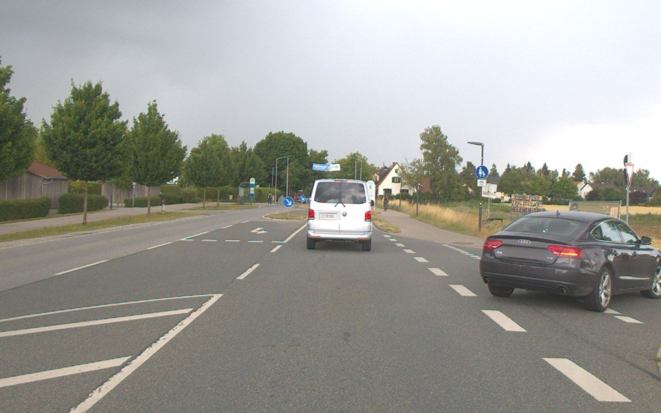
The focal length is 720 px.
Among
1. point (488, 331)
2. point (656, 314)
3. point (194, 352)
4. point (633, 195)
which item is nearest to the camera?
point (194, 352)

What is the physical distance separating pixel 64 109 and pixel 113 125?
244 centimetres

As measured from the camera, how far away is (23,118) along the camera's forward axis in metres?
26.7

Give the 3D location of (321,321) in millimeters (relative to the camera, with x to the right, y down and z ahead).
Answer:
(-105, 1326, 8746)

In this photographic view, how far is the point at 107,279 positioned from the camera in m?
12.7

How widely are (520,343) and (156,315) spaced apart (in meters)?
4.43

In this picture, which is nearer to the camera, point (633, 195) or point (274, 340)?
point (274, 340)

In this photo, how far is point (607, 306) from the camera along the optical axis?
428 inches

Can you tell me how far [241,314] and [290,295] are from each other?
5.97 ft

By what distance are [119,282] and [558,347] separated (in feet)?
25.2

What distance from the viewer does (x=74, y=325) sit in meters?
8.35

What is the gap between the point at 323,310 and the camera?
9596 millimetres

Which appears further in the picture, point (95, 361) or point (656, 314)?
point (656, 314)

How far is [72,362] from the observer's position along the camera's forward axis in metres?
6.54

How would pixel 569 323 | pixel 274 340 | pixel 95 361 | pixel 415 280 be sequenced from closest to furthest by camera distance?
pixel 95 361
pixel 274 340
pixel 569 323
pixel 415 280

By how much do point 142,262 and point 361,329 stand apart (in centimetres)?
890

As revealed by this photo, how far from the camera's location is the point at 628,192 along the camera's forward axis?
74.7ft

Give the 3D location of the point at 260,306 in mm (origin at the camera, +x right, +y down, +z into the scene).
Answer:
(-958, 1303, 9942)

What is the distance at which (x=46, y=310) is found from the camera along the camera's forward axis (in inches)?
367

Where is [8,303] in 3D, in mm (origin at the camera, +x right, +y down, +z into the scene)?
(-4337, 1240, 9886)

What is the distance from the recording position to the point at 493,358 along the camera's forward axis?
22.2ft

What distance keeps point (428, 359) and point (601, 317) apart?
4101mm

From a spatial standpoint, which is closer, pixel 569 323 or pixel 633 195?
pixel 569 323
